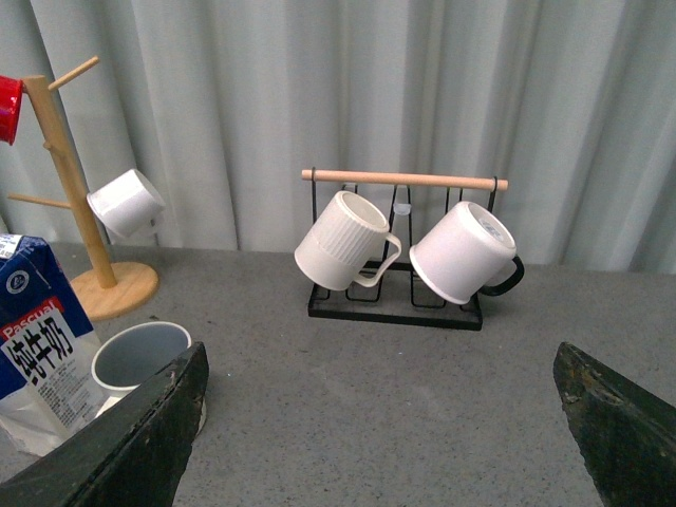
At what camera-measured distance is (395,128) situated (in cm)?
58.4

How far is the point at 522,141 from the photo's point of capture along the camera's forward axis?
2.032ft

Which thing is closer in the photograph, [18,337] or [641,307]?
[18,337]

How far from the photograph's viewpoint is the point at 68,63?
21.50 inches

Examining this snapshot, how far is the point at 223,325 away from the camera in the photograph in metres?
0.538

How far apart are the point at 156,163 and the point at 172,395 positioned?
641mm

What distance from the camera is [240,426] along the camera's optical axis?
0.408 meters

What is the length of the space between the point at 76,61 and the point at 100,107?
60 mm

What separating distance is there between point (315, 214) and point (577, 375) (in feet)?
1.509

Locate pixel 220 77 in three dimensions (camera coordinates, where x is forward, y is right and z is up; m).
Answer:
(0.577, -0.163, 0.250)

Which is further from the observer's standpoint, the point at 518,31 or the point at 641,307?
the point at 641,307

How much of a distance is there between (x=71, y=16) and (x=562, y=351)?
2.166 ft

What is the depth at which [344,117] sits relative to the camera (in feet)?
2.003

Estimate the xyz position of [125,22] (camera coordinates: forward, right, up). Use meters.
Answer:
(0.548, -0.281, 0.311)

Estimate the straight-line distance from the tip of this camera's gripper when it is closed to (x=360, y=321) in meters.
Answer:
0.451

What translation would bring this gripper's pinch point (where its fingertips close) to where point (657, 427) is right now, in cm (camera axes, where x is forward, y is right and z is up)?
(-2.9, 4.7, -0.6)

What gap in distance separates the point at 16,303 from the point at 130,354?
0.113 meters

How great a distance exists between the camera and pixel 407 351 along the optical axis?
501 millimetres

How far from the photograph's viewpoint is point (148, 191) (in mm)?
536

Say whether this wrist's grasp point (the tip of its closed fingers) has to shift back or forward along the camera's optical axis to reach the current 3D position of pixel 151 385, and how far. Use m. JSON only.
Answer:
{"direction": "back", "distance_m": 0.020}

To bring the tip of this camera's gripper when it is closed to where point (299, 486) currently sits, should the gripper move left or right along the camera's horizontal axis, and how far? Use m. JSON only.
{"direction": "left", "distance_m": 0.041}

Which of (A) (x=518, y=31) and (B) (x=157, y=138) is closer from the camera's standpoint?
(A) (x=518, y=31)

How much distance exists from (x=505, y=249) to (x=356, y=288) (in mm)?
224

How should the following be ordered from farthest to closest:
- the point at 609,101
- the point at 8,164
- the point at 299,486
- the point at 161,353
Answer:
the point at 8,164 > the point at 609,101 > the point at 161,353 > the point at 299,486

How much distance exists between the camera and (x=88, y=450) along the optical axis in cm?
6.4

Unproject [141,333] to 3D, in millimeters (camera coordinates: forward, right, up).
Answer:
(389, -183, -69)

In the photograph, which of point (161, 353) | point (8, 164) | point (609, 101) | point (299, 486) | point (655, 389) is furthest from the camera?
point (8, 164)
